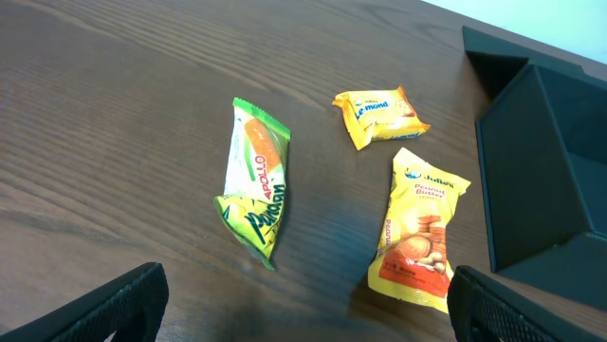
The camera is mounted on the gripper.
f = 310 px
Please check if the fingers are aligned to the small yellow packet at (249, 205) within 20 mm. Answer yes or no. no
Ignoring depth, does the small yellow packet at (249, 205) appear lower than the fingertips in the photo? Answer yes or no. no
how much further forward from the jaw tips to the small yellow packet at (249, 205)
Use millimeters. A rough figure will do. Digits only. 95
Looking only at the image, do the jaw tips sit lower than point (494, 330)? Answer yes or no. no
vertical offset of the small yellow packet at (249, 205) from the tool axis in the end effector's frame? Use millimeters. down: 34
